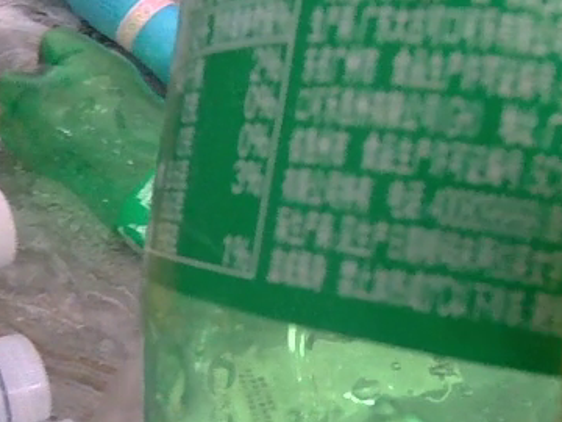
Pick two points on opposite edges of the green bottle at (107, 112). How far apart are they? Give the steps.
Actual size ≈ 5.8 cm
Edges: (57, 180), (138, 70)
Apparent size = √((138 − 57)² + (180 − 70)²) = 137 px
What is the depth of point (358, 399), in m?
0.065
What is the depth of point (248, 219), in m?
0.065
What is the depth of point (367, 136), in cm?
5.5
